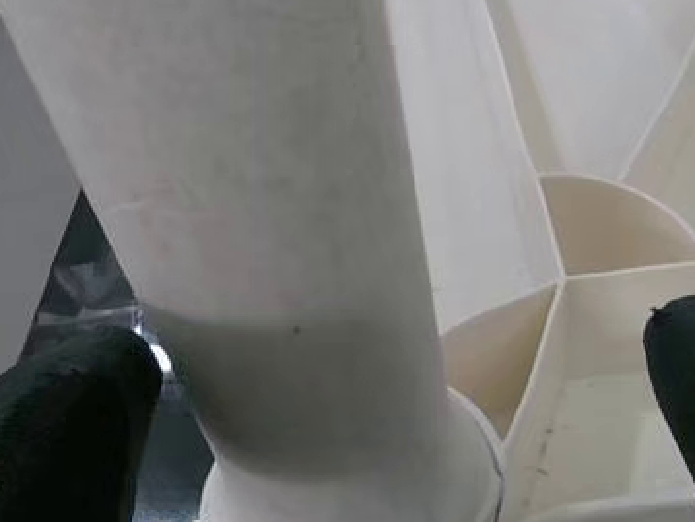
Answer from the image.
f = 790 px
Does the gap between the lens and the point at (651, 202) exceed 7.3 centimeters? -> yes
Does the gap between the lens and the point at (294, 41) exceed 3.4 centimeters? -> yes
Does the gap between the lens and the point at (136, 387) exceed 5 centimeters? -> yes
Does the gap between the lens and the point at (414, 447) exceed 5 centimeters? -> yes
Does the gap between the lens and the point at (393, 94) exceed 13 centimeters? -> no
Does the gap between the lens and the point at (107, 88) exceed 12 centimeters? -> no
